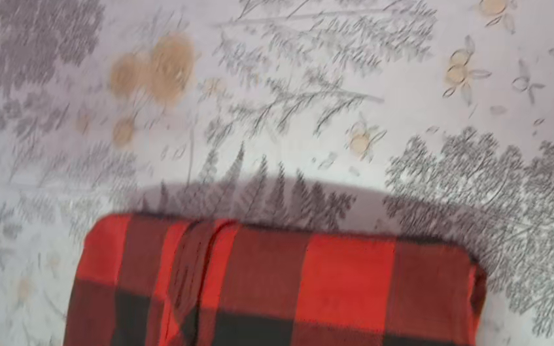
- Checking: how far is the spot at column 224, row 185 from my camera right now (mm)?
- Around 289 mm.
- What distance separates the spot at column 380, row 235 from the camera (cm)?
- 22.8 cm, roughly.
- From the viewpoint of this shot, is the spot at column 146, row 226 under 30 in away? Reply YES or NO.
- YES
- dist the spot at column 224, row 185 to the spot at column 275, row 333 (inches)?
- My estimate is 4.3 in.
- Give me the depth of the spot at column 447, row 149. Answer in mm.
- About 214 mm from the camera.
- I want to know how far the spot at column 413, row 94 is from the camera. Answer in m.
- The depth is 0.228 m.
